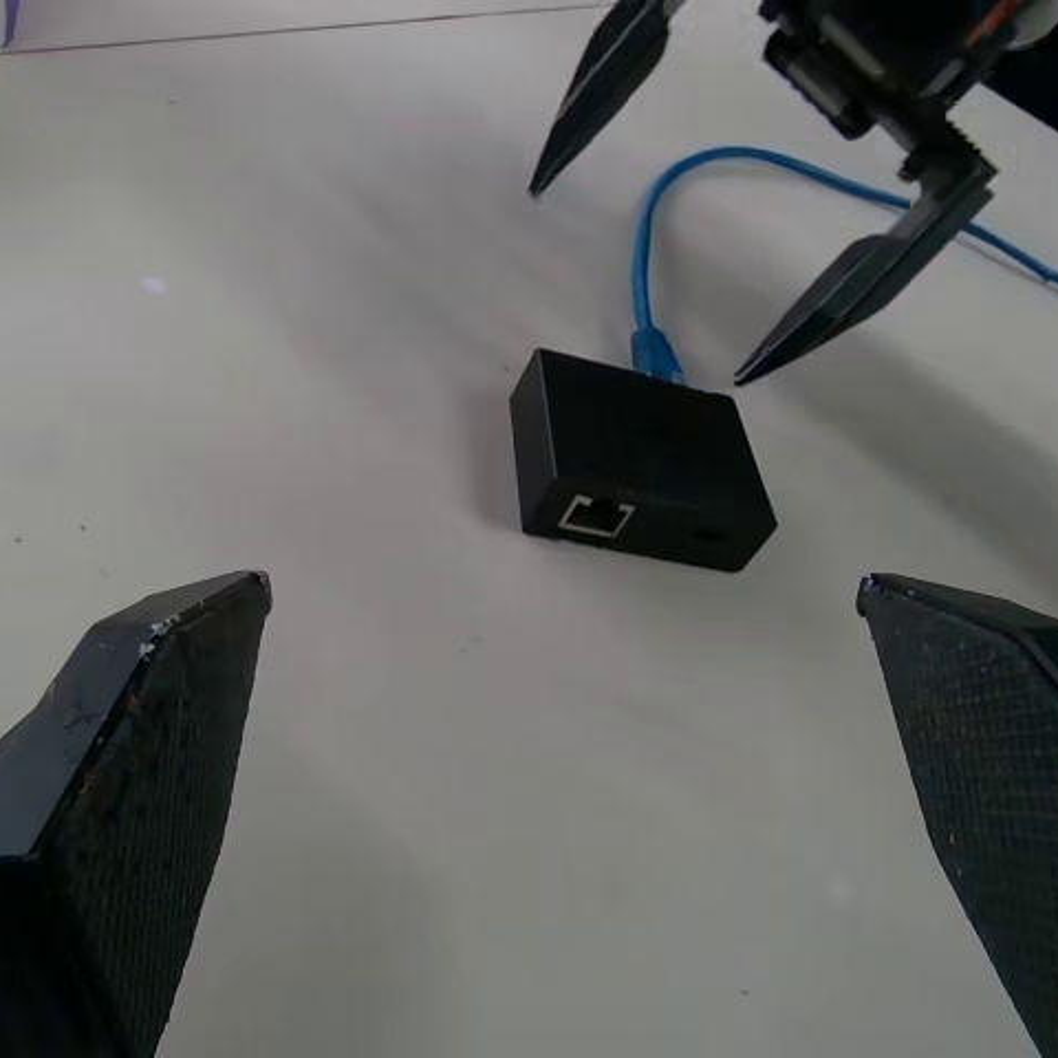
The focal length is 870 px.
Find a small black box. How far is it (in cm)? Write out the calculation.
Location: (635, 463)
Edge pixels: (515, 438), (760, 484)
Size in the image = √((760 − 515)² + (484 − 438)²) = 249 px
Real size ≈ 5.7 cm
Depth = focal length × real size ÷ size in the image = 870 × 5.7 ÷ 249 = 19.9 cm
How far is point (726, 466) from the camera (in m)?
0.199
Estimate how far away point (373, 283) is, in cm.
22.4
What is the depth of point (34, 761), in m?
0.061
